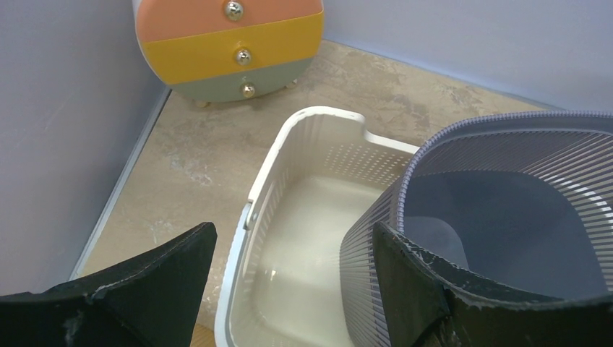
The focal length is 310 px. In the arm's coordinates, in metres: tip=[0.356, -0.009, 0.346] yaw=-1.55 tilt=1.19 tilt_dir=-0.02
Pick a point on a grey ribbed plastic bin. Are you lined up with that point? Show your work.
Grey ribbed plastic bin: pixel (499, 198)
Where the gripper would land if lowered vertically: (281, 268)
Offset right in the picture ≈ 0.248 m
Offset up in the picture ≈ 0.072 m
Picture right, in the arm's axes = (cos(yaw), sin(yaw)) = (cos(-1.55), sin(-1.55)) = (0.021, -1.000)
Picture up, in the arm's axes = (-sin(yaw), cos(yaw)) = (1.000, 0.021)
Move = offset right × picture right + offset up × picture up = 0.248 × (0.021, -1.000) + 0.072 × (1.000, 0.021) = (0.077, -0.246) m
Goal = tip + move = (0.356, -0.009) + (0.077, -0.246) = (0.433, -0.255) m
Length of the move = √(0.077² + (-0.246)²) = 0.258 m
Lined up (within 0.02 m)? 0.258 ≥ 0.02, so no
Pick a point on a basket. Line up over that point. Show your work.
Basket: pixel (332, 165)
Where the gripper would land if lowered vertically: (281, 268)
Offset right in the picture ≈ 0.068 m
Offset up in the picture ≈ 0.142 m
Picture right, in the arm's axes = (cos(yaw), sin(yaw)) = (cos(-1.55), sin(-1.55)) = (0.021, -1.000)
Picture up, in the arm's axes = (-sin(yaw), cos(yaw)) = (1.000, 0.021)
Move = offset right × picture right + offset up × picture up = 0.068 × (0.021, -1.000) + 0.142 × (1.000, 0.021) = (0.143, -0.065) m
Goal = tip + move = (0.356, -0.009) + (0.143, -0.065) = (0.499, -0.074) m
Length of the move = √(0.143² + (-0.065)²) = 0.157 m
Lined up already (within 0.02 m)? 0.157 ≥ 0.02, so no
